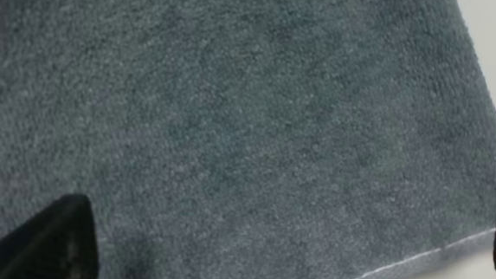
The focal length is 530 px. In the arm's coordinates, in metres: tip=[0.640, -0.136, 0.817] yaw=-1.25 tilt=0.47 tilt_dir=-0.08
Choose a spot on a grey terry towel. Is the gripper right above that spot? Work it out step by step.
Grey terry towel: pixel (239, 62)
Spot straight below the gripper: (250, 191)
Error right in the picture: about -0.003 m
Error up in the picture: about 0.041 m
Picture right, in the arm's axes = (cos(yaw), sin(yaw)) = (cos(-1.25), sin(-1.25)) = (0.315, -0.949)
Picture up, in the arm's axes = (-sin(yaw), cos(yaw)) = (0.949, 0.315)
Move = error right * picture right + error up * picture up = -0.003 * (0.315, -0.949) + 0.041 * (0.949, 0.315) = (0.038, 0.016) m
New position = tip + move = (0.640, -0.136) + (0.038, 0.016) = (0.678, -0.120) m
Length of the move = sqrt(0.038^2 + 0.016^2) = 0.041 m
Lined up (within 0.02 m)? 0.041 >= 0.02, so no
